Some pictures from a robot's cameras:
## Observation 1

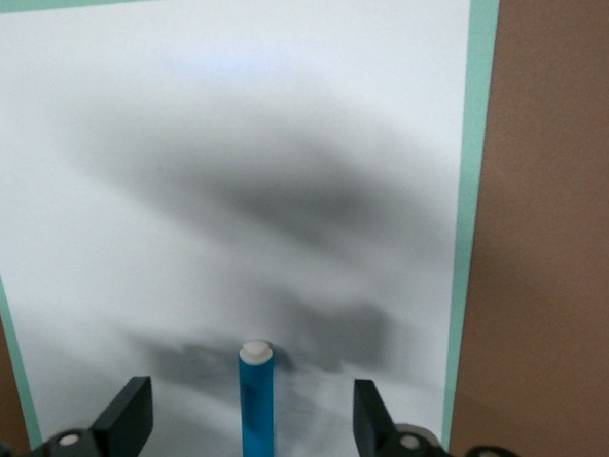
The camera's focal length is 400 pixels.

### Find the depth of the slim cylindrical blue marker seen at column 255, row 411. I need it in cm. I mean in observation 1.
About 18.4 centimetres.

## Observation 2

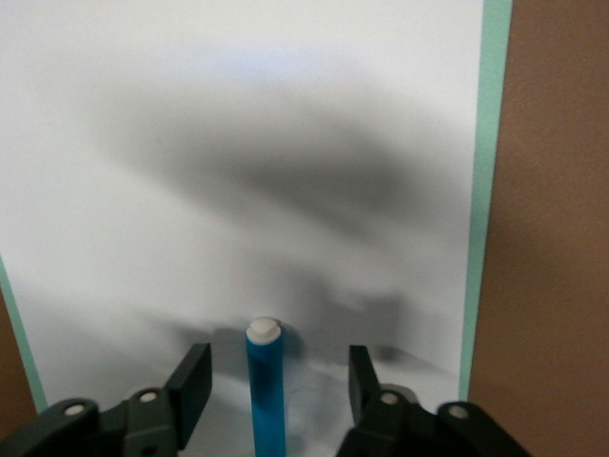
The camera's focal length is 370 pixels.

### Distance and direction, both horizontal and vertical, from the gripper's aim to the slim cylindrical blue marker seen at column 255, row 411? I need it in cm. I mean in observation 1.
Left 0.1 centimetres; down 1.8 centimetres.

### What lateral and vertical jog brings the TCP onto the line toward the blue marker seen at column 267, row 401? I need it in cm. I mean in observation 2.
Left 0.7 centimetres; down 1.6 centimetres.

